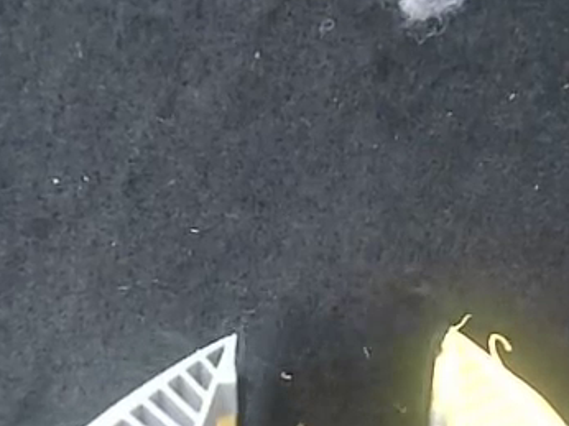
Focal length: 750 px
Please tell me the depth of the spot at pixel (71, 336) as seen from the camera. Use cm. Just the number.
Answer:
16.4
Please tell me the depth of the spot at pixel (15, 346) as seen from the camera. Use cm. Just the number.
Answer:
16.5
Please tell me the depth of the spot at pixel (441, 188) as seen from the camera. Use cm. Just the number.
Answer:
15.6
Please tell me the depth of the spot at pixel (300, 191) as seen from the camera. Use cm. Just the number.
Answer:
16.0
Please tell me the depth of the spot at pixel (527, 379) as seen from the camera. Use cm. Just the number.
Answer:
15.1
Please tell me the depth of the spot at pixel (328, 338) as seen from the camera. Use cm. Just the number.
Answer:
15.6
